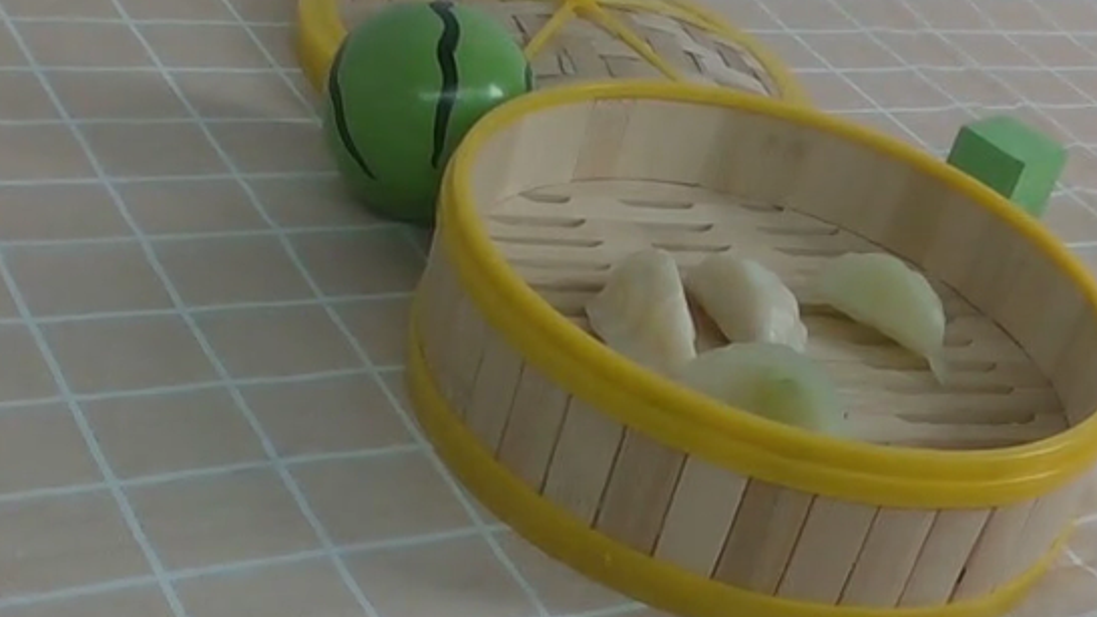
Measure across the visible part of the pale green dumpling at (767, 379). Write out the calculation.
Actual span ~ 4.8 cm
Opposite edges: (696, 356), (841, 404)
Span in the image = sqrt((841 - 696)**2 + (404 - 356)**2) = 153 px
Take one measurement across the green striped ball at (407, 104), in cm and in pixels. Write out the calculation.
Actual span ~ 7.5 cm
Opposite edges: (348, 185), (474, 13)
Span in the image = sqrt((474 - 348)**2 + (185 - 13)**2) = 213 px
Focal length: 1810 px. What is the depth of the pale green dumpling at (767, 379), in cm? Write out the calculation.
Distance from the camera = focal length * actual span / span in the image = 1810 * 4.8 / 153 = 56.8 cm
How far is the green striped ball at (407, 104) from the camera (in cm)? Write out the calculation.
Distance from the camera = focal length * actual span / span in the image = 1810 * 7.5 / 213 = 63.7 cm
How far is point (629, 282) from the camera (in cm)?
58.1
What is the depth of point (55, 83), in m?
0.69
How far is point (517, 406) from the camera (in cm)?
52.2
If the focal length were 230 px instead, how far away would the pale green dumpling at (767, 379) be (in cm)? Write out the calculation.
Distance from the camera = focal length * actual span / span in the image = 230 * 4.8 / 153 = 7.2 cm
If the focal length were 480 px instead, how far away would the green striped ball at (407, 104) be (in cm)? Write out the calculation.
Distance from the camera = focal length * actual span / span in the image = 480 * 7.5 / 213 = 16.9 cm
